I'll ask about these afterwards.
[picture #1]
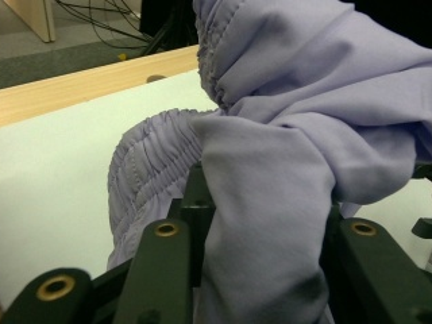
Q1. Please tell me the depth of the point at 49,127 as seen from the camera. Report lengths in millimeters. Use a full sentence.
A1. Measured from the camera, the point at 49,127 is 398 mm away.

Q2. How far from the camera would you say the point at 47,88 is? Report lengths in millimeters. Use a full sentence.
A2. The image puts the point at 47,88 at a depth of 471 mm.

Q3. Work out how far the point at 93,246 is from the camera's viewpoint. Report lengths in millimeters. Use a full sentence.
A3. Along the camera's viewing axis, the point at 93,246 is 313 mm out.

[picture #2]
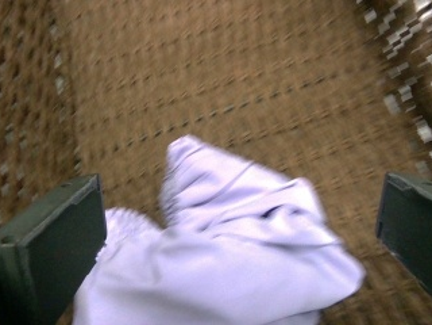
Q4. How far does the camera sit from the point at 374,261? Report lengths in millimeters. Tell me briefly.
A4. The point at 374,261 sits 188 mm from the camera.

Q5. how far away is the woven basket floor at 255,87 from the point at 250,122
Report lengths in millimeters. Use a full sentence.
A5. A straight line from the point at 250,122 to the woven basket floor at 255,87 would be 29 mm long.

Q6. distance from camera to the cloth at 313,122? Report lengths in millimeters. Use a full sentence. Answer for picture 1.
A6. The distance between the lens and the cloth at 313,122 is 77 mm.

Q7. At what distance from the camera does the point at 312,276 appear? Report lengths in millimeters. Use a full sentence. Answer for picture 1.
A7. Measured from the camera, the point at 312,276 is 71 mm away.

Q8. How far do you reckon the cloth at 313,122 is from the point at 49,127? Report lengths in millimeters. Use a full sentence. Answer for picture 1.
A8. Measured point to point, the cloth at 313,122 and the point at 49,127 are 409 mm apart.

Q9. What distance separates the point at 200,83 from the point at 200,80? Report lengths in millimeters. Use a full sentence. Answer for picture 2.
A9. The 3D distance between the point at 200,83 and the point at 200,80 comes to 2 mm.

